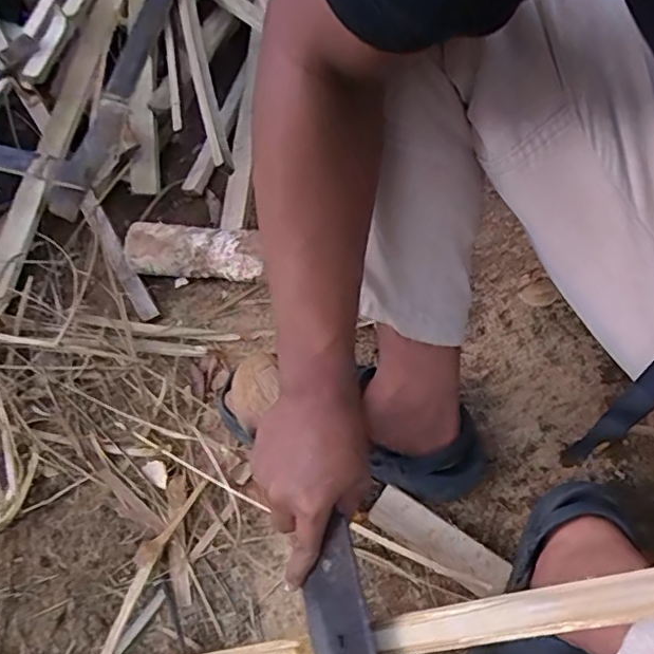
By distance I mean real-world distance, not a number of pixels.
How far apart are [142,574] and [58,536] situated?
4.32 inches

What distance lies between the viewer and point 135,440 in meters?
0.64

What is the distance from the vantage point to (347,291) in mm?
409

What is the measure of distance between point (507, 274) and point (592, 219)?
0.33 meters

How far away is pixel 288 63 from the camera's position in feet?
1.14

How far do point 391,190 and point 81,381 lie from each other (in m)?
0.43

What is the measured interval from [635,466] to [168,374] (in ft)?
1.70

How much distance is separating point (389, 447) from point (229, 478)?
171 mm

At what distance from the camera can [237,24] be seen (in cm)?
88.1

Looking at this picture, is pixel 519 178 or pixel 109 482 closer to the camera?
pixel 519 178

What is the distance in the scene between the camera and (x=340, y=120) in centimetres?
36.6

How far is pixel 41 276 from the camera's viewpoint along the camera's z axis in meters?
0.76

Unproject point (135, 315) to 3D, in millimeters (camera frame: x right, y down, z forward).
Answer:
(-228, -10, 747)

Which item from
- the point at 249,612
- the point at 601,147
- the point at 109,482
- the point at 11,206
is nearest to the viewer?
the point at 601,147

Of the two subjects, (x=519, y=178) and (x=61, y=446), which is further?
(x=61, y=446)

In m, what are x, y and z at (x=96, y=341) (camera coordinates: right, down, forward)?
(-0.256, 0.020, 0.696)

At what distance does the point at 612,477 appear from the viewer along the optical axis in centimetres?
57.1

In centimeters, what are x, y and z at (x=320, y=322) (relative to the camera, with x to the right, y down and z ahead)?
(-0.3, -0.2, 40.2)

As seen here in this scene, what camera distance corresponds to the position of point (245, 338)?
27.60 inches

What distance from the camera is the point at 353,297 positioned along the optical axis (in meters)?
0.41

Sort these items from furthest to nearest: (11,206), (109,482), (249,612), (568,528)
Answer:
(11,206), (109,482), (249,612), (568,528)

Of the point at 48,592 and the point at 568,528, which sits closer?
the point at 568,528

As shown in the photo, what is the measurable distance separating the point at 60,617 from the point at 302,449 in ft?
1.13
